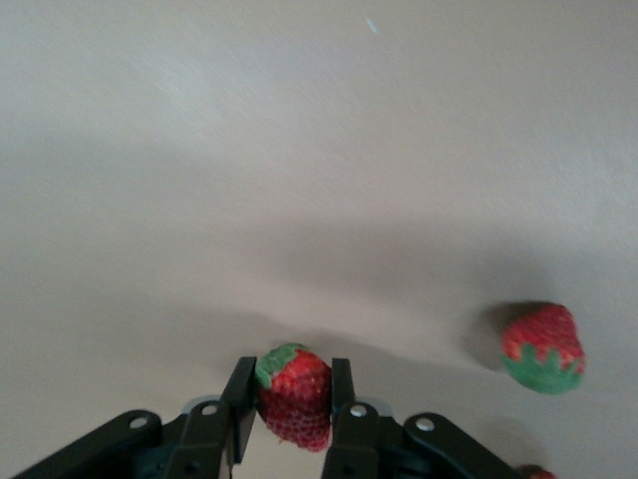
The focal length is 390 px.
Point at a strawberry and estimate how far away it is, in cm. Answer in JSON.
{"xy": [293, 376], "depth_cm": 14.2}
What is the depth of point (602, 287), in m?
0.169
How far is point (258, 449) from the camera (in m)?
0.198
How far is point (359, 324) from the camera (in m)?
0.182
